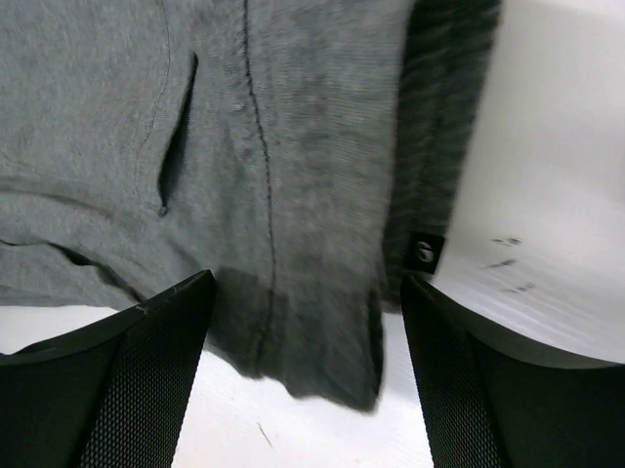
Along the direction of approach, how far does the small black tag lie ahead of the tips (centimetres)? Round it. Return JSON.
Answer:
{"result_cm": 2}
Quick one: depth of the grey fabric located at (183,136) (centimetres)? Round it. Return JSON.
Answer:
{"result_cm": 18}
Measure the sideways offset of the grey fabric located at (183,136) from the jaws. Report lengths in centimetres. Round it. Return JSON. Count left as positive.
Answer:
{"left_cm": 6}
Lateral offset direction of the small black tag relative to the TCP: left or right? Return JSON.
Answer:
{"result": "right"}
